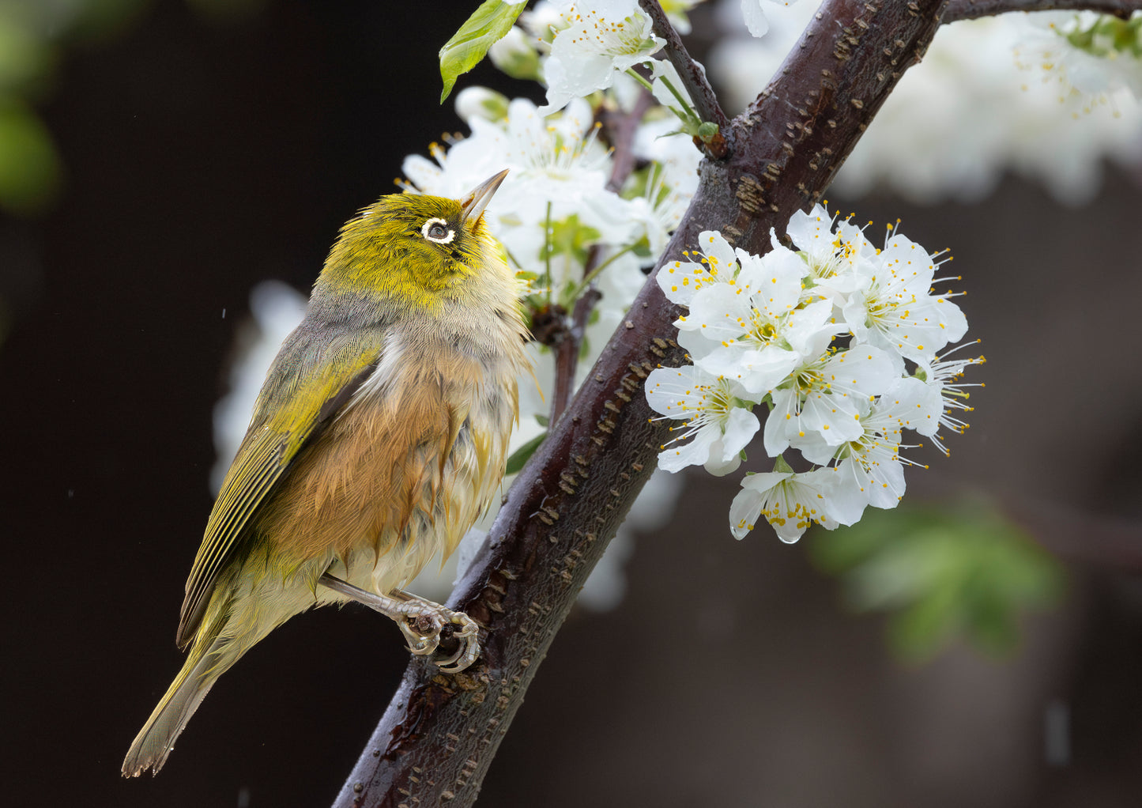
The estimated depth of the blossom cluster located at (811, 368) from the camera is 25.4 cm.
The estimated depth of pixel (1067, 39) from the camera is 34.8 cm.
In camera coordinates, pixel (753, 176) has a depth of 27.7 cm.
